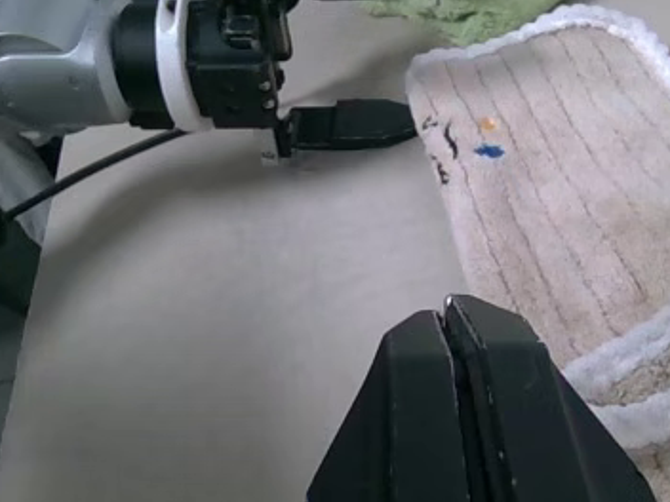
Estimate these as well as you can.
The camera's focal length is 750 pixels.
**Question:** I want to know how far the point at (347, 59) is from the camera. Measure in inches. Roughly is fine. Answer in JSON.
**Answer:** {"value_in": 18}

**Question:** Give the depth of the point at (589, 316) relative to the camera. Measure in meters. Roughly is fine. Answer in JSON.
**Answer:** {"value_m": 0.22}

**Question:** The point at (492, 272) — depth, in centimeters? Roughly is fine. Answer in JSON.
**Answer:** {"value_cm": 25}

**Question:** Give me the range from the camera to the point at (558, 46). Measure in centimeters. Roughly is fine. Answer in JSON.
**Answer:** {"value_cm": 36}

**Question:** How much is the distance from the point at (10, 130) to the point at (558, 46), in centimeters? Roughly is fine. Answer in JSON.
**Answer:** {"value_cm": 26}

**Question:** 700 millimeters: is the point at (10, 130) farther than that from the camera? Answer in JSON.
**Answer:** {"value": false}

